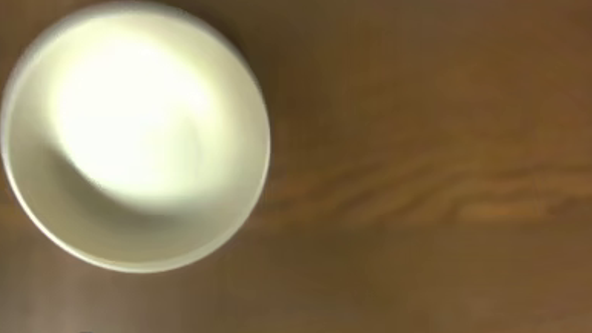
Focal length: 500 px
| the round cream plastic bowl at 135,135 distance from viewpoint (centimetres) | 36.8 |
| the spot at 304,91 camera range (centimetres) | 42.3 |
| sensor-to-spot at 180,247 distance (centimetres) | 32.5 |
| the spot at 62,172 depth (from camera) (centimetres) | 34.1 |
